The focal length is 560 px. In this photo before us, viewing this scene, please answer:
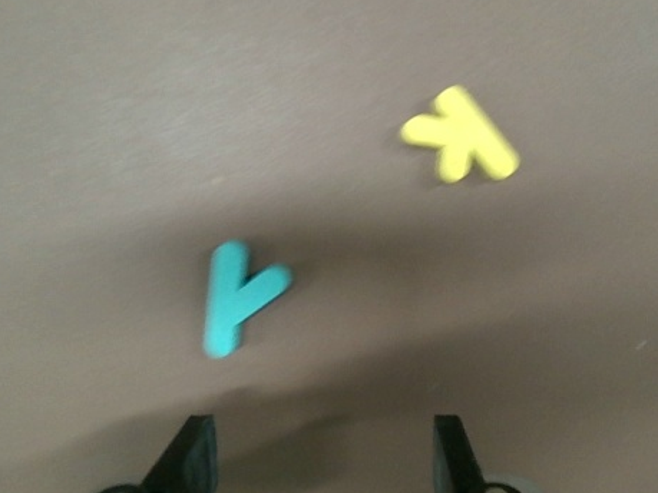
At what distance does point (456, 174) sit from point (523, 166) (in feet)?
0.084

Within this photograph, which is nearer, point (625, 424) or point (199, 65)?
point (199, 65)

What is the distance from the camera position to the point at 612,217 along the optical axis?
18.4 centimetres

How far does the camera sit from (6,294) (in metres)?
0.173

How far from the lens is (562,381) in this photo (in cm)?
18.9

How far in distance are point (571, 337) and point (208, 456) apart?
0.405 ft

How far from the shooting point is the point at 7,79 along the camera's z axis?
0.166 m

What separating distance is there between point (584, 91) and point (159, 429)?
177mm

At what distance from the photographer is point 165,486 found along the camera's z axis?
0.405ft

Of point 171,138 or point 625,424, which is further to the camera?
point 625,424

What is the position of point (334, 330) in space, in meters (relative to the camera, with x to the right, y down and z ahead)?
(0.002, 0.027, 0.181)

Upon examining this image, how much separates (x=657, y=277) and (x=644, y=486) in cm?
7.6

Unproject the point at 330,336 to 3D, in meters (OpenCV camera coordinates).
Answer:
(0.001, 0.029, 0.181)

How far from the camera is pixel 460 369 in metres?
0.186

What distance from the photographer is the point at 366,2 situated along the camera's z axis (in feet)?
0.559

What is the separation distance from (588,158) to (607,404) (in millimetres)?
87

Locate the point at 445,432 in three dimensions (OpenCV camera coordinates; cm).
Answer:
(3.0, 4.8, 14.4)

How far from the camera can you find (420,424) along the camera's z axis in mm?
187

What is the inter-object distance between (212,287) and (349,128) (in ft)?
0.213

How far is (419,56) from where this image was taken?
0.173 m
